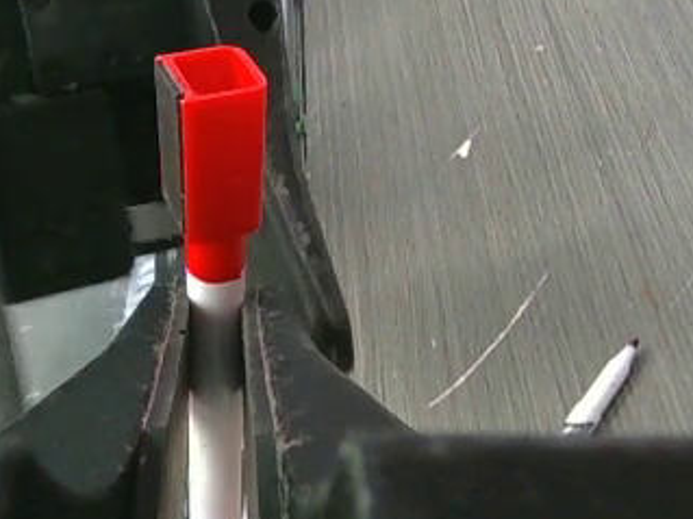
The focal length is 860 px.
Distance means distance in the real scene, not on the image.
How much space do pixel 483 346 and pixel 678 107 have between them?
14.0 centimetres

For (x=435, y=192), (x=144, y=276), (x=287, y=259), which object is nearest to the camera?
(x=287, y=259)

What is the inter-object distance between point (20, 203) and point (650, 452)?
0.569 feet

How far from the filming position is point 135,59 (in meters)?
0.188

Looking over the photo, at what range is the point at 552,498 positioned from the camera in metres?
0.035

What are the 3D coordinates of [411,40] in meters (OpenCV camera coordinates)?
(0.040, -0.138, 0.537)

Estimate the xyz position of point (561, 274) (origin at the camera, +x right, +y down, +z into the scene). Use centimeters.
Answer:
(9.3, 0.6, 39.0)

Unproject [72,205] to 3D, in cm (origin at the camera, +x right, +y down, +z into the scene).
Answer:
(-6.4, -1.3, 19.3)

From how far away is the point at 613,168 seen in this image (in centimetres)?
40.4

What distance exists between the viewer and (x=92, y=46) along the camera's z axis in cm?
18.3

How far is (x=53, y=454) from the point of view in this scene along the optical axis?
0.241 ft

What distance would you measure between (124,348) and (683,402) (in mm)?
276

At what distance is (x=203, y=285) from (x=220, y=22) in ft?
0.254

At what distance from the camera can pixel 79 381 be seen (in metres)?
0.095

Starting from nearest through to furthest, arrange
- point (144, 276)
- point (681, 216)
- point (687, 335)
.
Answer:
point (687, 335) → point (681, 216) → point (144, 276)

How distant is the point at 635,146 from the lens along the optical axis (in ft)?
1.323

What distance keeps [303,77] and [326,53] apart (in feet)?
0.076

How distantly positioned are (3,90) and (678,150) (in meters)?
0.306

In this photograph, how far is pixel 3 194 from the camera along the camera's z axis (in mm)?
183

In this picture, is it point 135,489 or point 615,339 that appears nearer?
point 135,489

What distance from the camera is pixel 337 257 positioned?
472mm

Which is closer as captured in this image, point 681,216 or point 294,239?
point 294,239

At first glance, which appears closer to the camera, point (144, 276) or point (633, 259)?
point (633, 259)
